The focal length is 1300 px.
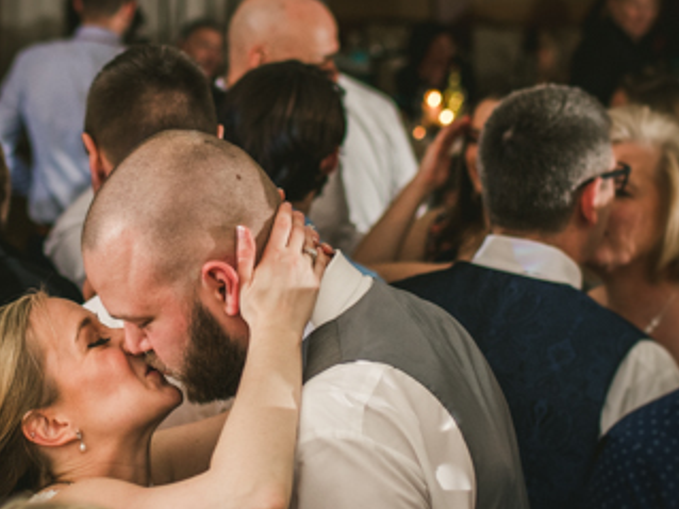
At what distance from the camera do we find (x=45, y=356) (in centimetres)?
165

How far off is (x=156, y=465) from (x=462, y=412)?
1.52 feet

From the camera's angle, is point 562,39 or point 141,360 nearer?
point 141,360

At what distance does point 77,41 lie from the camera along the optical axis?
466cm

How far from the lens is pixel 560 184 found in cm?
244

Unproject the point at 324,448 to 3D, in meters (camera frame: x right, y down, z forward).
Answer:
(-0.02, 0.22, 1.47)

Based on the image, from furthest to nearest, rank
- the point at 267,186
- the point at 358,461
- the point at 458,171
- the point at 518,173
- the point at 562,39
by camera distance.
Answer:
the point at 562,39, the point at 458,171, the point at 518,173, the point at 267,186, the point at 358,461

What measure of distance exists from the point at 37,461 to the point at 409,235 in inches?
70.4

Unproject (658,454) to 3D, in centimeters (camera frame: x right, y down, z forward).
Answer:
(42, 27, 180)

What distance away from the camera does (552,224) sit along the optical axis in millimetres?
2460

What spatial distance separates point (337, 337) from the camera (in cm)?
162

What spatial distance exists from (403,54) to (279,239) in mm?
6874

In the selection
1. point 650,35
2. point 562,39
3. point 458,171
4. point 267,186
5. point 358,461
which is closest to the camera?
point 358,461

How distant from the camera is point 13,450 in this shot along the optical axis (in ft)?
5.41

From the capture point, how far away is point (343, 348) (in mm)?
1609

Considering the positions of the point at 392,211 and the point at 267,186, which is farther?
the point at 392,211

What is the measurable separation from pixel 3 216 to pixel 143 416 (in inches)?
48.5

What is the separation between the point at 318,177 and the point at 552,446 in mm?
799

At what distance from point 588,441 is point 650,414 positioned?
321 millimetres

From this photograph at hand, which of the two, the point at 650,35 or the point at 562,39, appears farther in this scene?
the point at 562,39

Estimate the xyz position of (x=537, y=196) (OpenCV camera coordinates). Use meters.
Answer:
(0.35, -0.10, 2.45)

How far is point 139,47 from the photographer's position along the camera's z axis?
104 inches

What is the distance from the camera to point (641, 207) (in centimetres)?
288
